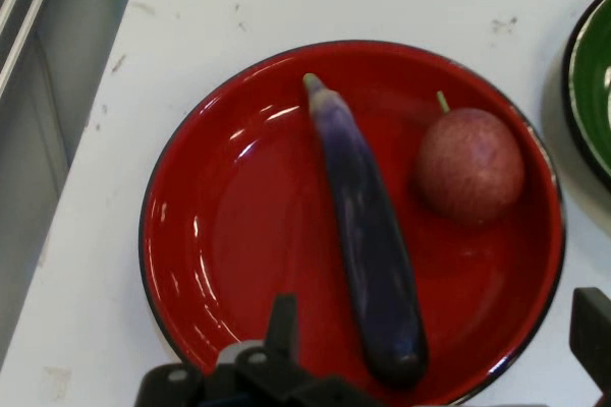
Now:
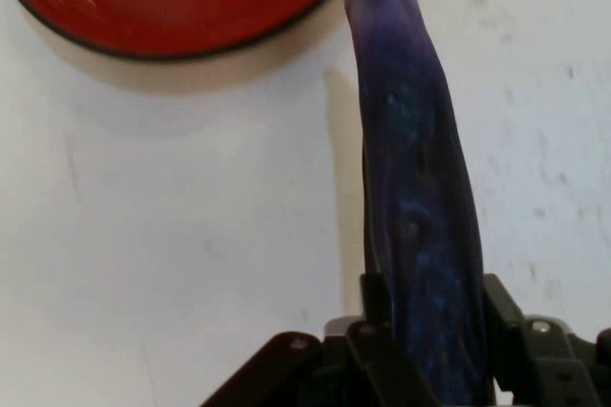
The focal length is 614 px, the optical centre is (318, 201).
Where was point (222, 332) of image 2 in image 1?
out of view
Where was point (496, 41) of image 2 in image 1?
out of view
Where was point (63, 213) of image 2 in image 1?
out of view
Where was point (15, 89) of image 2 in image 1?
[114, 375]
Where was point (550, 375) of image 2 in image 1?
on the gripper
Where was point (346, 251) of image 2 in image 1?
out of view
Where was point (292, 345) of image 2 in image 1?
on the gripper
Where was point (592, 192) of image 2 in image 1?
out of view
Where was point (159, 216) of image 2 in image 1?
out of view
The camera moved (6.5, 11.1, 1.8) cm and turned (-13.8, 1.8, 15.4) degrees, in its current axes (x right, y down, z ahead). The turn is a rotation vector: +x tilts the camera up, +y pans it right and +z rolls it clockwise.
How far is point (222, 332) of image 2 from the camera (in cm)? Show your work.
Match in image 1: out of view, so can't triangulate
Depth by eye ≈ 32.5 cm
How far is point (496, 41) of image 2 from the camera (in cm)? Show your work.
Match in image 1: out of view, so can't triangulate
Depth by eye ≈ 32.0 cm
